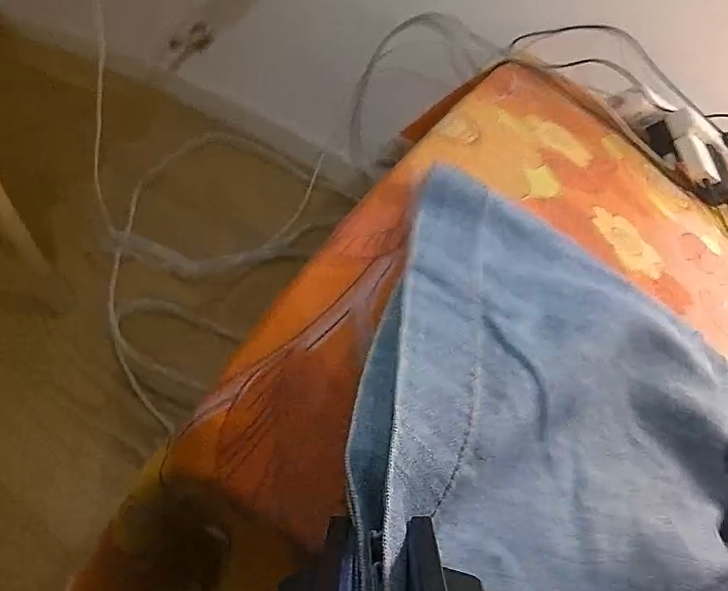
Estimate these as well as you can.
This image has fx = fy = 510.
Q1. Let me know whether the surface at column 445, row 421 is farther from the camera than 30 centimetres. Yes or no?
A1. No.

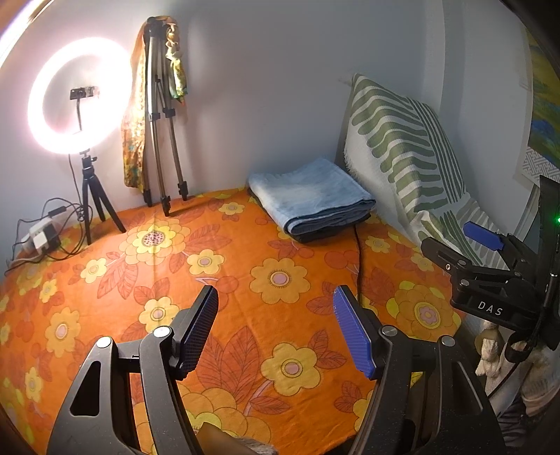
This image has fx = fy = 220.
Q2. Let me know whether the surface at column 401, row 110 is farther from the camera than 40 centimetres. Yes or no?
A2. Yes.

